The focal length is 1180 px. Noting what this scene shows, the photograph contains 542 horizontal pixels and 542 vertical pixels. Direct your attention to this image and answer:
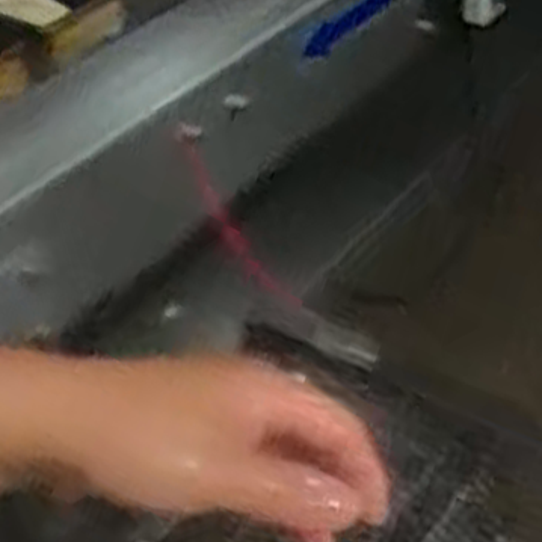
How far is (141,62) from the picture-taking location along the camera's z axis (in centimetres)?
135.3

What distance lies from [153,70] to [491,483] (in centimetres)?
80.9

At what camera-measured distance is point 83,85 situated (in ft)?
4.513

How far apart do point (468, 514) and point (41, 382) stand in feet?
0.981

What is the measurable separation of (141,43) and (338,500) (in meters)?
0.985

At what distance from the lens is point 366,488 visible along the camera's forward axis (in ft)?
1.561

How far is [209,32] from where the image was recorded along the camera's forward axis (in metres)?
1.368

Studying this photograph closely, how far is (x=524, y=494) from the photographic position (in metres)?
0.652

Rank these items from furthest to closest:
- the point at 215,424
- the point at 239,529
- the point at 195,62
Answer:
the point at 195,62
the point at 239,529
the point at 215,424

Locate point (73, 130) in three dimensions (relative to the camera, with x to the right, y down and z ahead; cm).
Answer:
(-23.2, -16.5, 138.2)

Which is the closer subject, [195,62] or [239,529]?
[239,529]

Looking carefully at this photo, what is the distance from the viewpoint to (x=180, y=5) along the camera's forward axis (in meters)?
1.410

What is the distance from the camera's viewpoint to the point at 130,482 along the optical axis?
45.0cm

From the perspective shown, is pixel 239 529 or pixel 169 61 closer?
pixel 239 529

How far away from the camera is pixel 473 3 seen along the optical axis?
49.63 inches

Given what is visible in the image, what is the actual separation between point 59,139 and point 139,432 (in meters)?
0.987

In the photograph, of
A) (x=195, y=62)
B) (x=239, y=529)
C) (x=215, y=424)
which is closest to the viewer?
(x=215, y=424)

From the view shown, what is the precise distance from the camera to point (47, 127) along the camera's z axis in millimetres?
1397

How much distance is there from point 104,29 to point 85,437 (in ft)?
1.757

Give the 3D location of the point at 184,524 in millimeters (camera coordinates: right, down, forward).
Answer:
(-44, 128, 620)

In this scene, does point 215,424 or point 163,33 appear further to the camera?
point 163,33

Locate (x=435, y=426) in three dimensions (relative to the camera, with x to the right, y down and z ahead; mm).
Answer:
(93, 87, 675)
